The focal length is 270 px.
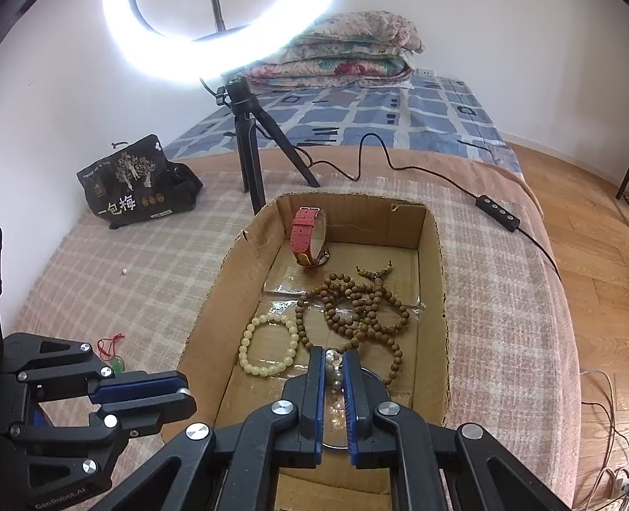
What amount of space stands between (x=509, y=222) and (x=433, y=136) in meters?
0.327

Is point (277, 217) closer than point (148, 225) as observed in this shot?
Yes

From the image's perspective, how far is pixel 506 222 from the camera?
292 mm

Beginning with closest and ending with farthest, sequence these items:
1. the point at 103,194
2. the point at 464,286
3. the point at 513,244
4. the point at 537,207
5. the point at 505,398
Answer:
the point at 505,398, the point at 464,286, the point at 513,244, the point at 537,207, the point at 103,194

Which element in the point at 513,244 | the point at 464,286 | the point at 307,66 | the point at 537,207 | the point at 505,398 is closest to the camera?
the point at 505,398

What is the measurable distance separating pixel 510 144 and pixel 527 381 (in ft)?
5.082

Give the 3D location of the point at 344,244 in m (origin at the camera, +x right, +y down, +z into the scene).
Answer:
(0.033, -0.012, 0.302)

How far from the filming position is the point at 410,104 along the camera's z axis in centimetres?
70.1

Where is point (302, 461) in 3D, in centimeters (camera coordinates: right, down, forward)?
(-0.4, 5.8, 6.2)

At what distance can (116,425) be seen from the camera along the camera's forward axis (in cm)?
8.2

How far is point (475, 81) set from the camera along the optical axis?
3.421 feet

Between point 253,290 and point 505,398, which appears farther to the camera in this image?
point 253,290

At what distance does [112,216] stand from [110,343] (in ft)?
0.902

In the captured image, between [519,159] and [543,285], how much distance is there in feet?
4.138

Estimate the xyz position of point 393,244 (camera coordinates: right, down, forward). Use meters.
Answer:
(0.086, -0.012, 0.288)

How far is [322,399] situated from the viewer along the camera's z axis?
0.081 metres

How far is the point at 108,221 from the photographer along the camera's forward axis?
47.1 centimetres

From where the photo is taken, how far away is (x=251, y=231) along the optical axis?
0.262 metres

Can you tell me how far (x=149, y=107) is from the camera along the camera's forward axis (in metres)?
0.670

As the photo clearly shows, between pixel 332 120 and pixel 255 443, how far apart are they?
71.6cm

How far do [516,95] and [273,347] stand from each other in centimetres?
165.6

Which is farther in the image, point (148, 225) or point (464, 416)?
point (148, 225)

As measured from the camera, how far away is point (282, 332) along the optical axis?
0.240 m
